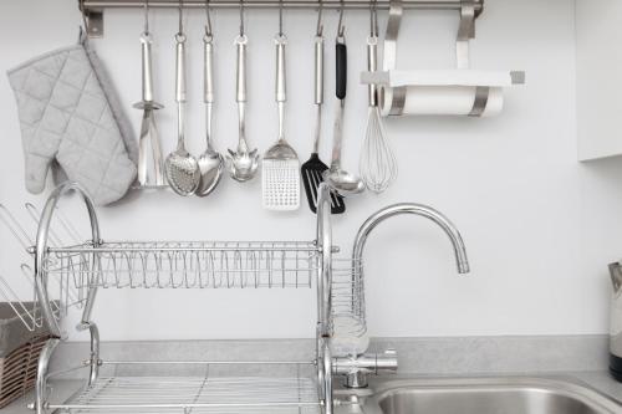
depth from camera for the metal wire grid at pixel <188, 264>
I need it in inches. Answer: Maybe 64.2 in.
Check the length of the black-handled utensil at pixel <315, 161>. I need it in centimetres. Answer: About 36.3 cm.
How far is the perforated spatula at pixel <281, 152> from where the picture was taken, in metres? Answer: Its depth is about 1.615 m.
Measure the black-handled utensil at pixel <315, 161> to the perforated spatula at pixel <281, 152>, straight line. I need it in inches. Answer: Around 2.5 in.
